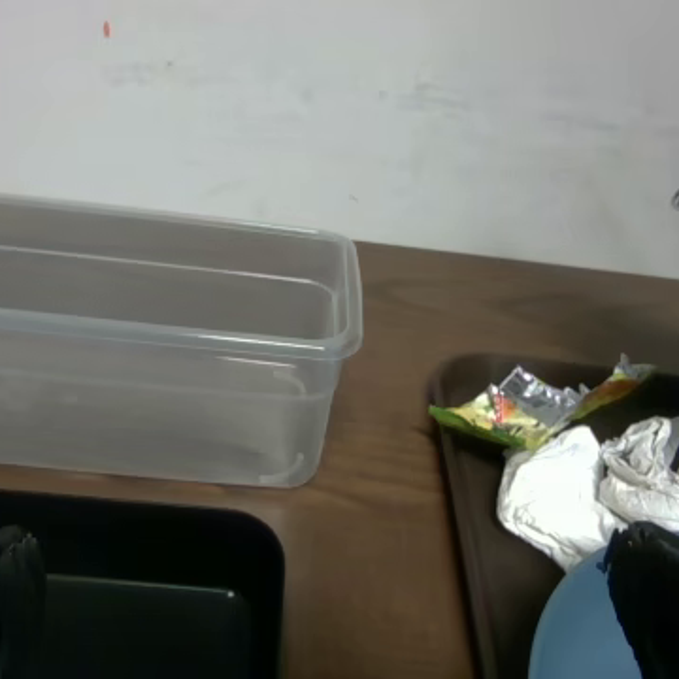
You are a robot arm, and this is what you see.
- Give me the depth of the white tissue located at 579,487.
- Around 31.4 centimetres.
- From the wrist camera view, is the white tissue located at 579,487 on the gripper's left side?
- No.
